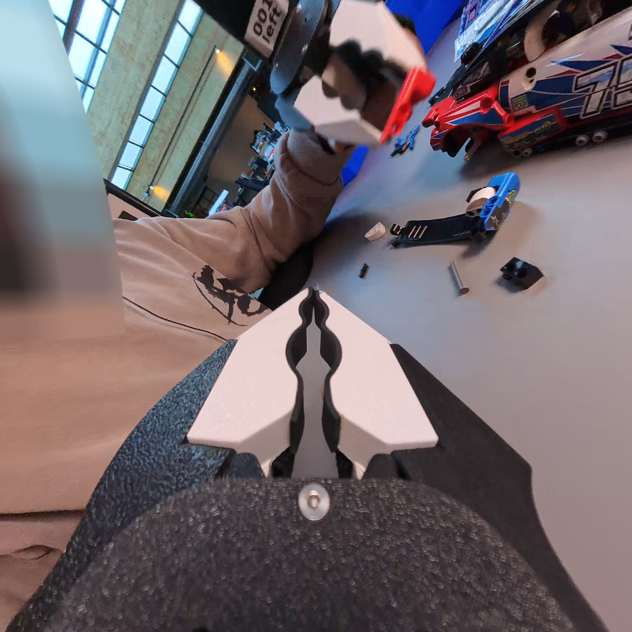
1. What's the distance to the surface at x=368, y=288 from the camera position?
About 26.9 cm.
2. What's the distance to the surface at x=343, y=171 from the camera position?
About 48.3 cm.
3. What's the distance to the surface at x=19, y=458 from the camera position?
About 17.3 cm.
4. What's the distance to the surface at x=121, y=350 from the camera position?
About 25.1 cm.
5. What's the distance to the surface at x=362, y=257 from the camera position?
About 31.4 cm.
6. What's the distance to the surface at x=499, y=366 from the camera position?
About 13.4 cm.
